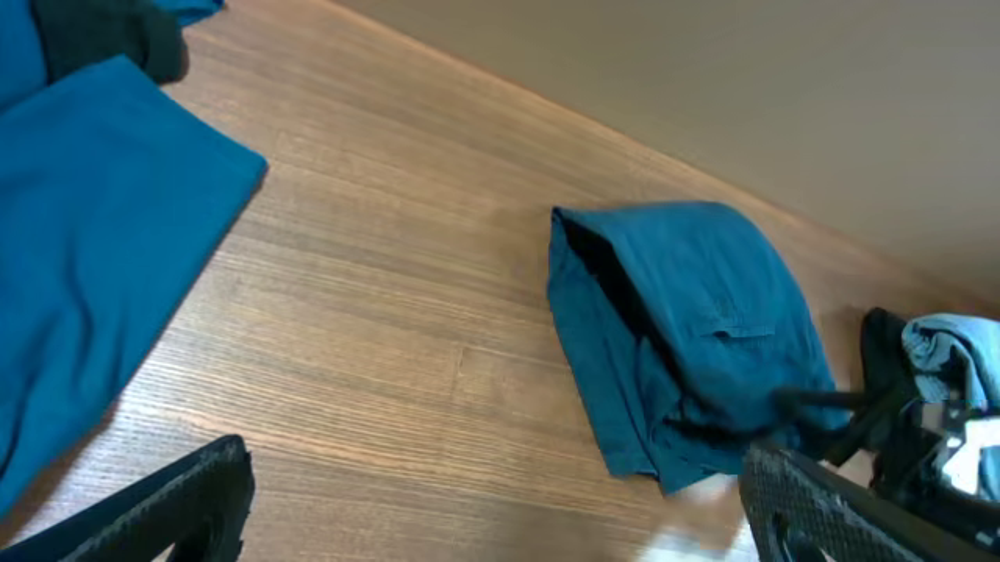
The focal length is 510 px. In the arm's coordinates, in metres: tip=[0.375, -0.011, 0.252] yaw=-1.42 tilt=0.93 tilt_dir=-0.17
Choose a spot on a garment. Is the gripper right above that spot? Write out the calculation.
Garment: at (130, 184)
Where the gripper would land: (336, 489)
Offset right in the picture ≈ -0.153 m
Offset up in the picture ≈ 0.178 m
Picture right, in the arm's axes = (cos(yaw), sin(yaw)) = (cos(-1.42), sin(-1.42)) = (0.150, -0.989)
Picture up, in the arm's axes = (-sin(yaw), cos(yaw)) = (0.989, 0.150)
Move = offset right · picture right + offset up · picture up = -0.153 · (0.150, -0.989) + 0.178 · (0.989, 0.150) = (0.153, 0.178) m
Target = tip + move = (0.375, -0.011) + (0.153, 0.178) = (0.528, 0.167) m
Length of the move = √(0.153² + 0.178²) = 0.235 m
Lined up (within 0.02 m)? 0.235 ≥ 0.02, so no
